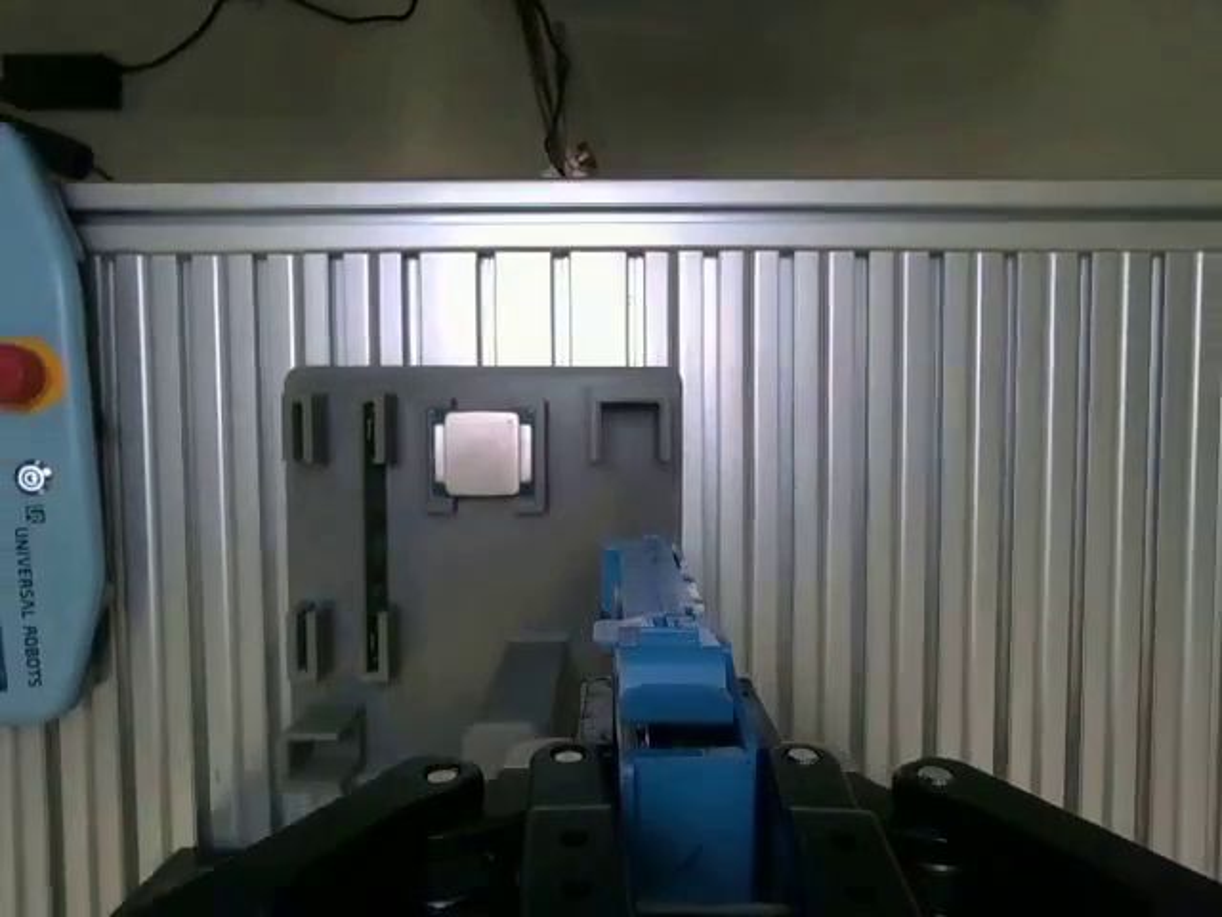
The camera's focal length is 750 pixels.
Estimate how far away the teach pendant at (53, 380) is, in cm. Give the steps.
Real size: about 26.7 cm
Edges: (53, 182), (53, 719)
Size in pixels = 719 - 182 = 537 px
Depth = focal length * real size / size in pixels = 750 * 26.7 / 537 = 37.3 cm
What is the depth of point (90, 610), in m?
0.369
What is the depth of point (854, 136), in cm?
120.9
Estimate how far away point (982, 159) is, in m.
1.215
